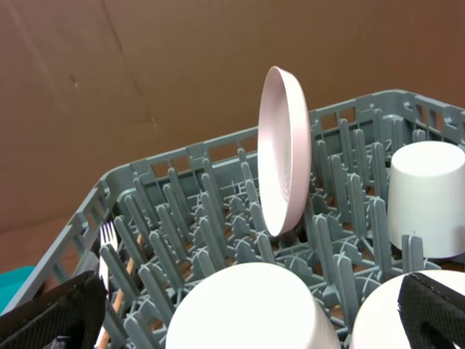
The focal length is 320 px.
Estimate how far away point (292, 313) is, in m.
0.178
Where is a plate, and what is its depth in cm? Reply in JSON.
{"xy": [283, 150], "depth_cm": 38.8}
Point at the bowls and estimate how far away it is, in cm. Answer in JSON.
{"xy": [255, 320], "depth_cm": 18.1}
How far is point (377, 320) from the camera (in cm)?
16.3
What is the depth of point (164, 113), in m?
0.579
